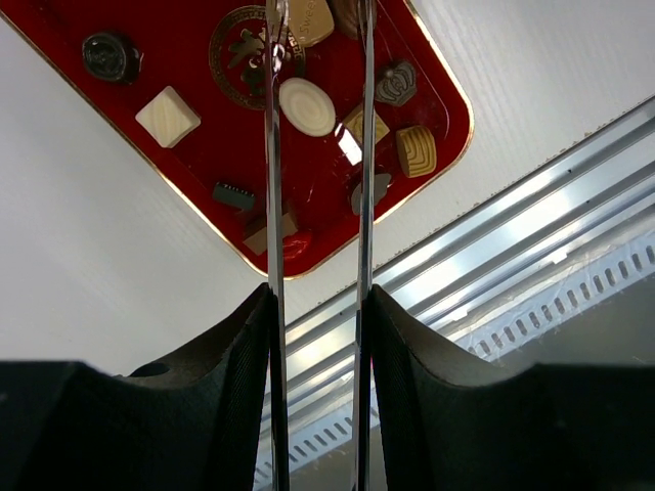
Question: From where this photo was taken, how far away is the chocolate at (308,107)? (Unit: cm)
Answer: 23.1 cm

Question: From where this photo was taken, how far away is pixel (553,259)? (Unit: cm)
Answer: 30.2 cm

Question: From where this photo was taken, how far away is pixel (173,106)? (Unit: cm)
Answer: 22.3 cm

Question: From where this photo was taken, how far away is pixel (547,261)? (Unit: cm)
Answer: 30.3 cm

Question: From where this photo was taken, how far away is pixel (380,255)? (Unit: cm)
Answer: 29.0 cm

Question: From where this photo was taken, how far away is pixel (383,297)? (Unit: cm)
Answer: 13.0 cm

